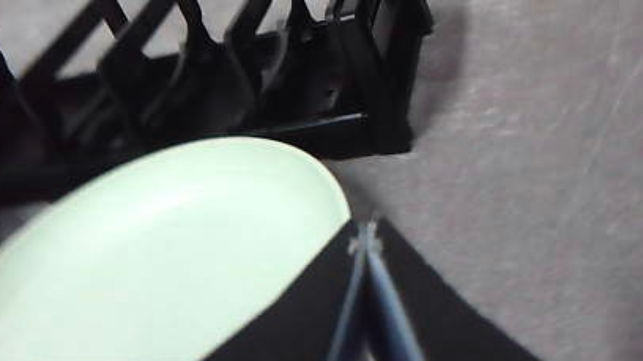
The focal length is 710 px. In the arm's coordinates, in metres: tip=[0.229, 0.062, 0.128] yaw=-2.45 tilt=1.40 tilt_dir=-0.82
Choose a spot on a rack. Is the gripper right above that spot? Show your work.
Rack: pixel (243, 62)
Going straight down, the gripper lands: below the picture
Offset right in the picture ≈ -0.081 m
Offset up in the picture ≈ 0.210 m
Picture right, in the arm's axes = (cos(yaw), sin(yaw)) = (cos(-2.45), sin(-2.45)) = (-0.770, -0.638)
Picture up, in the arm's axes = (-sin(yaw), cos(yaw)) = (0.638, -0.770)
Move = offset right · picture right + offset up · picture up = -0.081 · (-0.770, -0.638) + 0.210 · (0.638, -0.770) = (0.196, -0.110) m
Goal = tip + move = (0.229, 0.062) + (0.196, -0.110) = (0.425, -0.048) m
Distance to move = √(0.196² + (-0.110)²) = 0.225 m
Lined up (within 0.02 m)? 0.225 ≥ 0.02, so no
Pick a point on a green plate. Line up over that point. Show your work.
Green plate: pixel (148, 275)
Going straight down, the gripper lands: below the picture
Offset right in the picture ≈ -0.146 m
Offset up in the picture ≈ 0.150 m
Picture right, in the arm's axes = (cos(yaw), sin(yaw)) = (cos(-2.45), sin(-2.45)) = (-0.770, -0.638)
Picture up, in the arm's axes = (-sin(yaw), cos(yaw)) = (0.638, -0.770)
Move = offset right · picture right + offset up · picture up = -0.146 · (-0.770, -0.638) + 0.150 · (0.638, -0.770) = (0.208, -0.022) m
Goal = tip + move = (0.229, 0.062) + (0.208, -0.022) = (0.437, 0.040) m
Distance to move = √(0.208² + (-0.022)²) = 0.209 m
Lined up before the move (within 0.02 m)? 0.209 ≥ 0.02, so no
